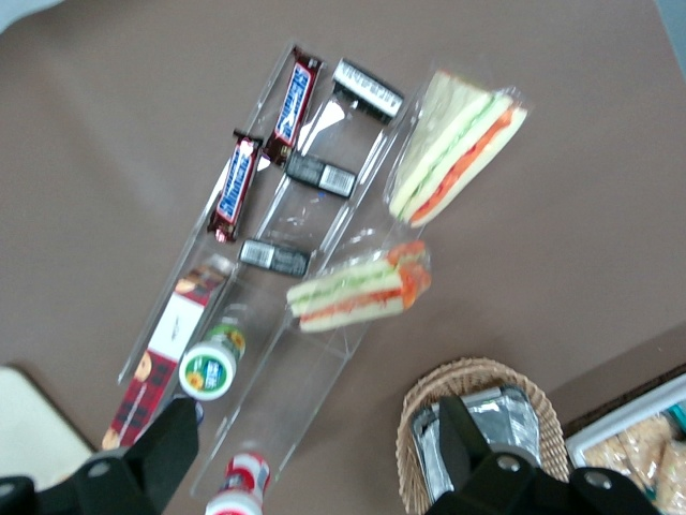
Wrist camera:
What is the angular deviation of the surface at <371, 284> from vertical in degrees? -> 46 deg
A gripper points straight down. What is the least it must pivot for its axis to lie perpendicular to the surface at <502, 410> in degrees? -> 8 deg
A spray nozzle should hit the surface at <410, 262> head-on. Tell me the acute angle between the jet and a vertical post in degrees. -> 74 deg
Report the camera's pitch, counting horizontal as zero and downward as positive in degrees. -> 82 deg
